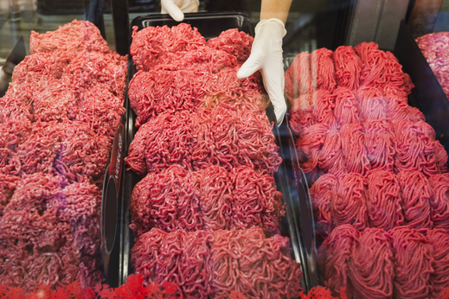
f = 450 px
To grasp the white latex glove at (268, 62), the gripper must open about 0.080 metres.
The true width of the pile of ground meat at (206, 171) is 0.253 metres.
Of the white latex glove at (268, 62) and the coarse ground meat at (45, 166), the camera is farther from the white latex glove.
